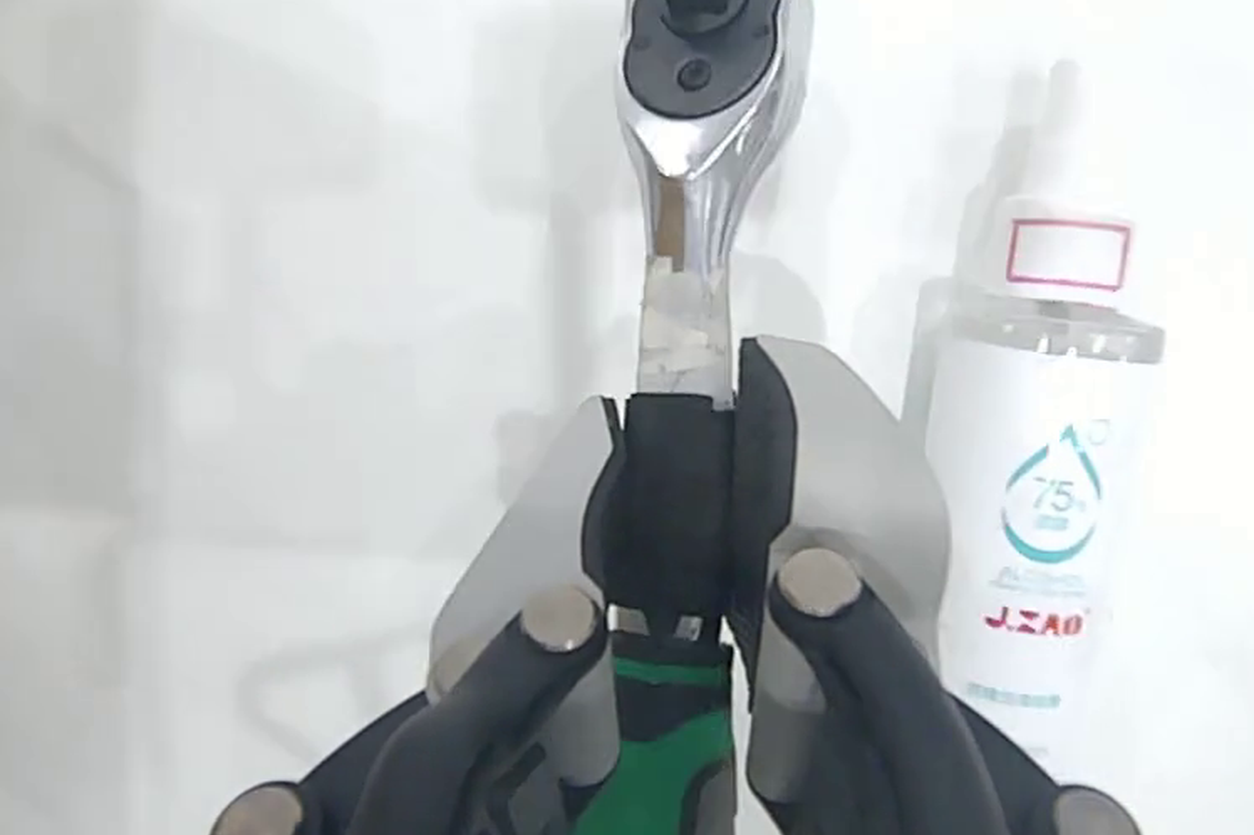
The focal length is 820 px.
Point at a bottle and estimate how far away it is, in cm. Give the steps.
Position in the image: (1031, 418)
Endpoints: (931, 391), (1142, 435)
Size in pixels = √((1142 - 931)² + (435 - 391)²) = 216 px
Actual size ≈ 3.7 cm
Distance from the camera = focal length × actual size / size in pixels = 820 × 3.7 / 216 = 14.0 cm
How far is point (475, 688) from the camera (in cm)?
7.6
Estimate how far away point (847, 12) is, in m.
0.17
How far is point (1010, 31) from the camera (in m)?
0.16
